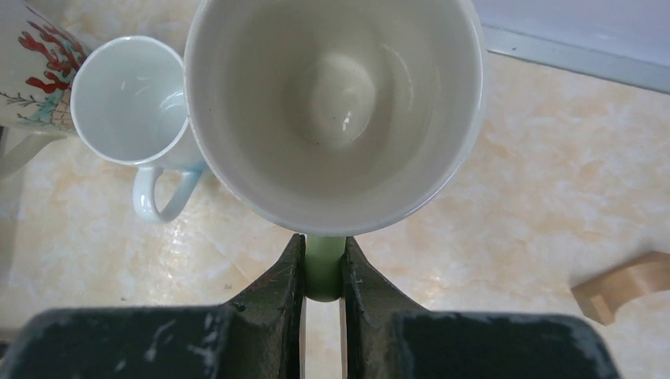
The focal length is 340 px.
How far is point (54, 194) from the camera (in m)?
0.321
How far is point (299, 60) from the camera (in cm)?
11.4
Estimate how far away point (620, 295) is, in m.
0.273
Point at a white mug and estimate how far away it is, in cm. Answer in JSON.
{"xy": [129, 106], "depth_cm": 26.4}
